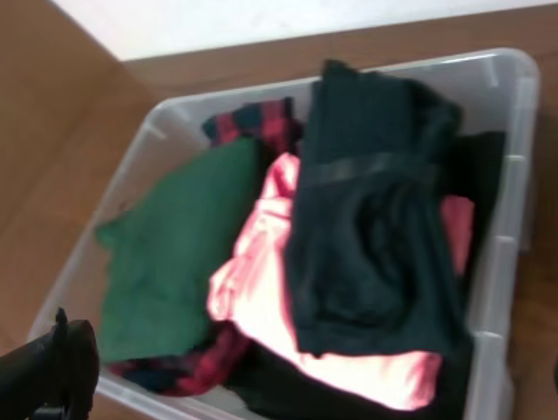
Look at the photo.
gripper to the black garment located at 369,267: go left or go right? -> Right.
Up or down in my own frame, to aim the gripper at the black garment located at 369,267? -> Down.
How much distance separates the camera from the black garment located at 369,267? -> About 240 mm.
